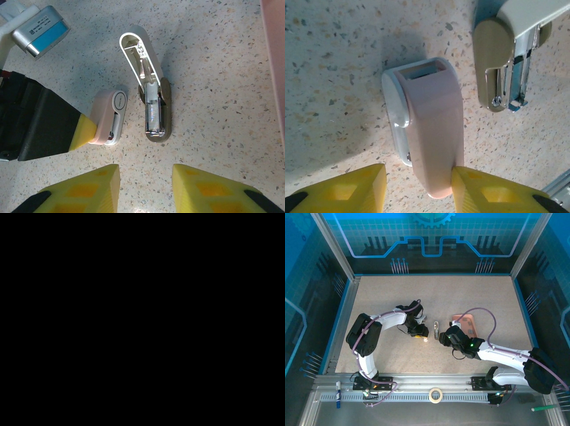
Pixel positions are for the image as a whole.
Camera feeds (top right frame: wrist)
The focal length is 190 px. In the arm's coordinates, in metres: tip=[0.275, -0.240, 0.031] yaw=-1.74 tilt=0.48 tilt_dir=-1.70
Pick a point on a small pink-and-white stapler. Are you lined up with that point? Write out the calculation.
Small pink-and-white stapler: at (432, 129)
Where the gripper would land: (418, 174)
Error right in the picture ≈ 0.001 m
Error up in the picture ≈ 0.033 m
Picture right, in the arm's axes = (cos(yaw), sin(yaw)) = (cos(-1.74), sin(-1.74)) = (-0.168, -0.986)
Picture up, in the arm's axes = (-sin(yaw), cos(yaw)) = (0.986, -0.168)
Move = error right × picture right + error up × picture up = 0.001 × (-0.168, -0.986) + 0.033 × (0.986, -0.168) = (0.032, -0.007) m
Goal = tip + move = (0.275, -0.240) + (0.032, -0.007) = (0.307, -0.247) m
Length of the move = √(0.032² + (-0.007)²) = 0.033 m
Lined up (within 0.02 m)? 0.033 ≥ 0.02, so no
